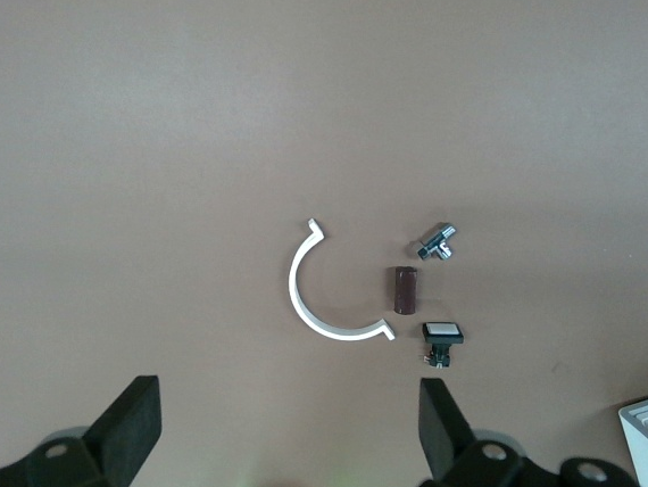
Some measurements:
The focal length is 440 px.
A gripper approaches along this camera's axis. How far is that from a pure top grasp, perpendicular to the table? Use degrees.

Around 13°

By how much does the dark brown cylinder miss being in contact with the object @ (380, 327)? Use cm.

Around 2 cm

